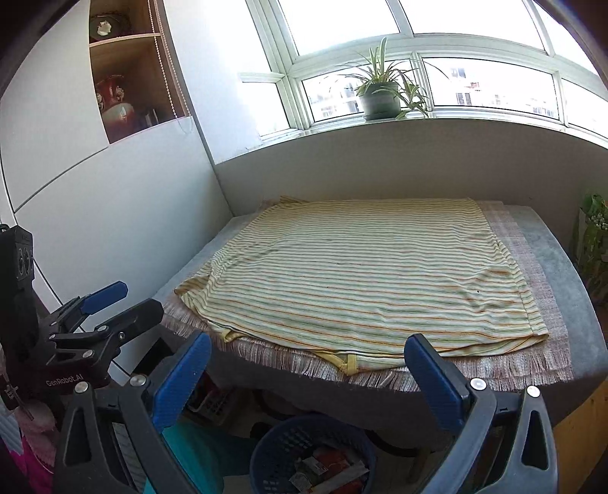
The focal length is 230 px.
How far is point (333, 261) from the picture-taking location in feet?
1.187

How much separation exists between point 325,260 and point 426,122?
0.374m

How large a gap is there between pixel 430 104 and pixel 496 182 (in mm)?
835

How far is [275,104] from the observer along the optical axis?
108.9cm

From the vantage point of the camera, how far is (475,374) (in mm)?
154

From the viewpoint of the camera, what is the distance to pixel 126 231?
45.4 centimetres

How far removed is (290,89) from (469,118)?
109.8cm

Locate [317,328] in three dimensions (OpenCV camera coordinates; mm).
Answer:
(13, 74, 257)

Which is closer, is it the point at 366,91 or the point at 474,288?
the point at 474,288

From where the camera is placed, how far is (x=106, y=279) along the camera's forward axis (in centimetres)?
41.0

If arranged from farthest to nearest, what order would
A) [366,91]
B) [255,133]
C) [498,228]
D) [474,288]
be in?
[255,133], [366,91], [498,228], [474,288]

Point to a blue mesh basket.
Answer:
(281, 441)

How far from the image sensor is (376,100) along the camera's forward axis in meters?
0.563

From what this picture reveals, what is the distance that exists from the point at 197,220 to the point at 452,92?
4.435ft

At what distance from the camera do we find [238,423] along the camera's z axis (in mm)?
747

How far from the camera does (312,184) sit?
0.600m

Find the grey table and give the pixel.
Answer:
(551, 243)

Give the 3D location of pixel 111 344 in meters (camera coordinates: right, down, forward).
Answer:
(-0.113, 0.048, 0.095)
